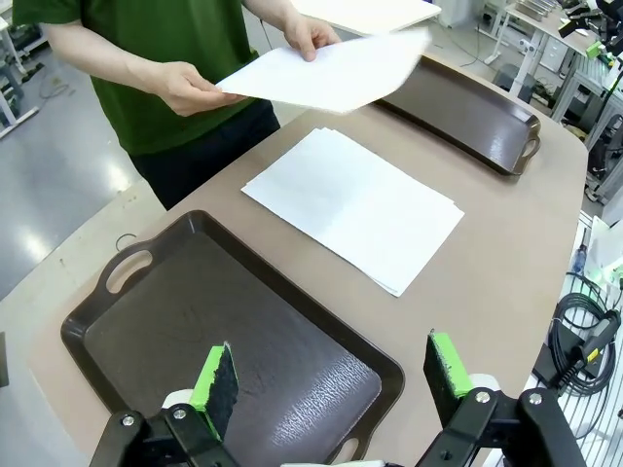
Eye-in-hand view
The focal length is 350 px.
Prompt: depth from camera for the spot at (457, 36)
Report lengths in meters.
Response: 2.745

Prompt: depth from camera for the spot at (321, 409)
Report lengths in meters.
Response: 0.390

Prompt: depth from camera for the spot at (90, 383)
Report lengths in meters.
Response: 0.355

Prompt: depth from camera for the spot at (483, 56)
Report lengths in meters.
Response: 2.546

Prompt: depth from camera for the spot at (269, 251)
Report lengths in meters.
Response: 0.503

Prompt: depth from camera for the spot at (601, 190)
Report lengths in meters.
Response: 1.545

